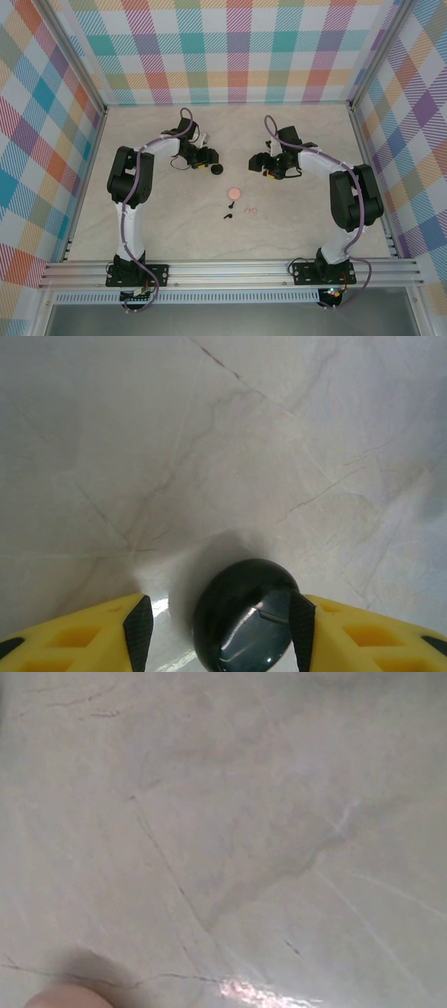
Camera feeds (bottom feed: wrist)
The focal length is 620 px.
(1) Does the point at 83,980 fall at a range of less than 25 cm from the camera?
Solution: Yes
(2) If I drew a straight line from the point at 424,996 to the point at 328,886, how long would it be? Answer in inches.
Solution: 1.2 in
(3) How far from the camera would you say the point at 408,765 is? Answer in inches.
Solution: 5.1 in
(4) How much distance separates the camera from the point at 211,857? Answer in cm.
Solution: 16.2 cm
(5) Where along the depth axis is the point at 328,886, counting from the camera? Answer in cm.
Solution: 14.5 cm
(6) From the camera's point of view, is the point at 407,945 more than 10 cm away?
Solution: Yes
